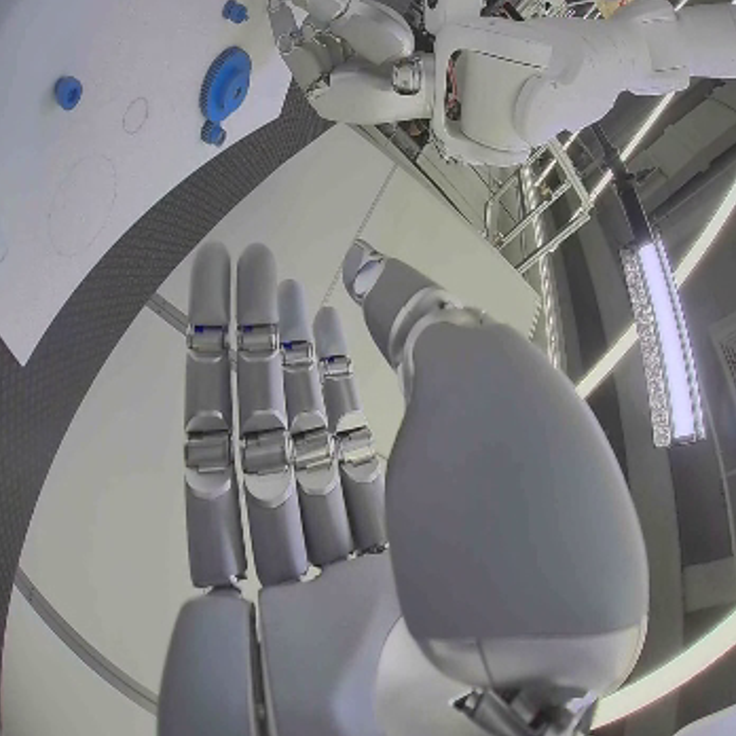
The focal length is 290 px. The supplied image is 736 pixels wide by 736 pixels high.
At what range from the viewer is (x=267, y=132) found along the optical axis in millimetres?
371

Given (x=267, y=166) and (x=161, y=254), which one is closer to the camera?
(x=161, y=254)

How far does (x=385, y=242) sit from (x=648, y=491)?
87.51 inches

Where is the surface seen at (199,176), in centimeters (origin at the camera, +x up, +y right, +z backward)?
(18.1, -20.3, -28.4)

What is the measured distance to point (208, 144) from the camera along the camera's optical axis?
0.846 feet

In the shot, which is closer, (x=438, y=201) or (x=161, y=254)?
(x=161, y=254)

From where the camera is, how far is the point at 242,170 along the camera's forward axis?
1.235ft

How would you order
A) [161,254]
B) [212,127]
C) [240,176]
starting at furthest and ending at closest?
1. [240,176]
2. [161,254]
3. [212,127]

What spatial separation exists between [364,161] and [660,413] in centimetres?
134.0

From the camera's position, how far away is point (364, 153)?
3.992 ft

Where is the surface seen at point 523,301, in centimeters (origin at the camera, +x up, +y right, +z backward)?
(27.9, 77.9, -129.1)

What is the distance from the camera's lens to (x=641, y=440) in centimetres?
146.5

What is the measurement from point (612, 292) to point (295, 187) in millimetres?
2545

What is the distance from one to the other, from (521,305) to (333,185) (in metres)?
1.019

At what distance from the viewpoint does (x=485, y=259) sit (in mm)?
1264

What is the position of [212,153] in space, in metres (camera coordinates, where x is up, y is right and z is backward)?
(0.198, -0.185, -0.275)

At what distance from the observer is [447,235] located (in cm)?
125.4

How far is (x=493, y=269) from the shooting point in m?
1.270

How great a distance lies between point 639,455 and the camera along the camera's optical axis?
57.50 inches

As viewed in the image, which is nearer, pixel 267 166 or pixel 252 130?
pixel 252 130

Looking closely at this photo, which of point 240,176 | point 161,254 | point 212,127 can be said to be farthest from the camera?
point 240,176

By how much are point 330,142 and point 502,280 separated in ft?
3.175

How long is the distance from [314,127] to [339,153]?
750 mm
